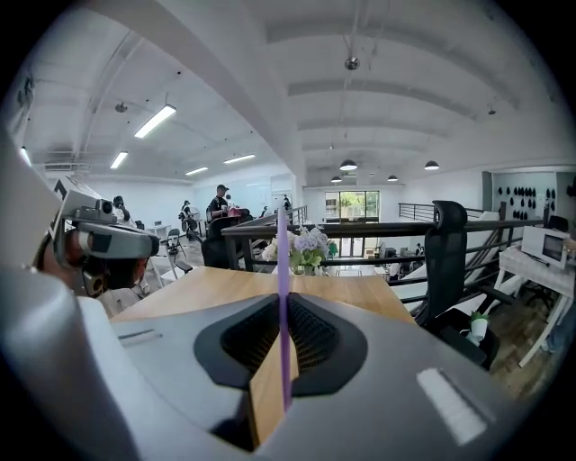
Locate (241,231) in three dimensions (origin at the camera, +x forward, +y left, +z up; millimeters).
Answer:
(907, 310, -24)

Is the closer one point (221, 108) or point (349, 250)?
point (221, 108)

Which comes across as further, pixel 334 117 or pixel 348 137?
pixel 348 137

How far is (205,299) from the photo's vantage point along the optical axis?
22.01 inches

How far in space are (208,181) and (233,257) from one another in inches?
250.82

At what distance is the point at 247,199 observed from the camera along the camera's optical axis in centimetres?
575.9

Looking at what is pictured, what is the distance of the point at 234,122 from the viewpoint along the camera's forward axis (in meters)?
3.350

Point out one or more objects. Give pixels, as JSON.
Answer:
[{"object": "straw", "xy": [282, 296]}]

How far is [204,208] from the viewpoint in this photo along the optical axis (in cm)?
600.4

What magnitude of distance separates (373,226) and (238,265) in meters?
1.006

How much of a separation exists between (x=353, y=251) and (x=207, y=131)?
9334 millimetres

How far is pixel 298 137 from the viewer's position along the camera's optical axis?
14.090 feet

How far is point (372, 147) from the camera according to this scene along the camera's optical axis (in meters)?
4.564

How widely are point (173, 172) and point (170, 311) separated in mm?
7151

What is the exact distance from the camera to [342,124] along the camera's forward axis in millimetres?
3536

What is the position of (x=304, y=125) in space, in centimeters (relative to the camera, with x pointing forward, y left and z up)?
(372.4, -57.5, 329.4)

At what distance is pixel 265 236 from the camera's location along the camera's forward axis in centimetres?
86.4

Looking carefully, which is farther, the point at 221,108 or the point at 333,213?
the point at 333,213
